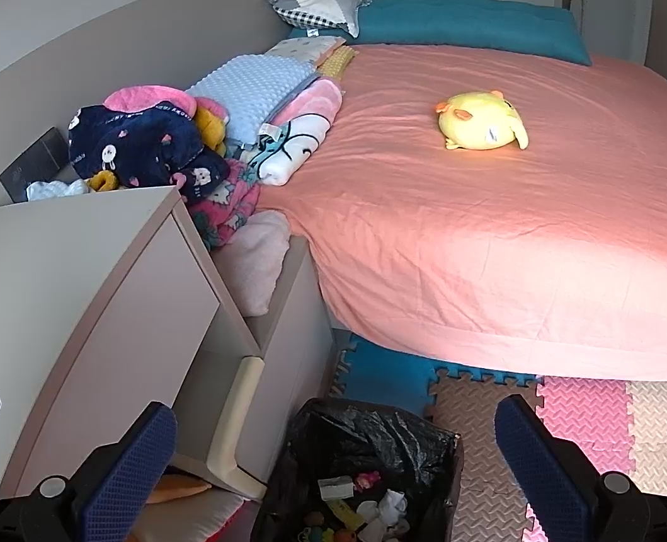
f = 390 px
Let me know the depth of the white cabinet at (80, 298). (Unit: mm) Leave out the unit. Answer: 283
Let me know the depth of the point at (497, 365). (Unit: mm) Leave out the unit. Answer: 882
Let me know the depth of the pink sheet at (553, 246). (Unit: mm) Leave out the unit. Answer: 644
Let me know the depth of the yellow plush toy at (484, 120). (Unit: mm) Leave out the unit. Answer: 783
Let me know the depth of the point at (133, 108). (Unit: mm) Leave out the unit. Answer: 630
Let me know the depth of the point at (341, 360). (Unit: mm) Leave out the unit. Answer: 1058
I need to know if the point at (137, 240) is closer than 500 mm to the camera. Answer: Yes
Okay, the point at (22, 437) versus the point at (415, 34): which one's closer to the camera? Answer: point at (22, 437)
